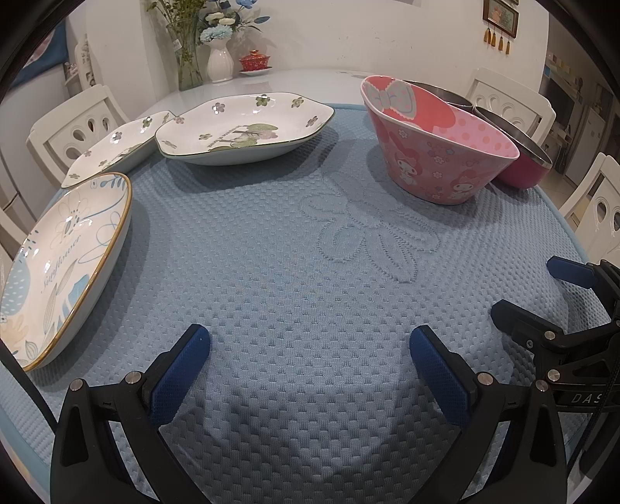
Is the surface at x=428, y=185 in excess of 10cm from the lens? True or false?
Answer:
True.
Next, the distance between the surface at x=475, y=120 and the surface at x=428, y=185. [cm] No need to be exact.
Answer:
11cm.
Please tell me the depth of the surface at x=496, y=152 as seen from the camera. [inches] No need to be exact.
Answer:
5in.
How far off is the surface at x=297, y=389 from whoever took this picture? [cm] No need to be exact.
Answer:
10cm.
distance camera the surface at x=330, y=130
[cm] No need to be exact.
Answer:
25cm.
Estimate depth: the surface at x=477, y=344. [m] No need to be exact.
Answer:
0.10m.
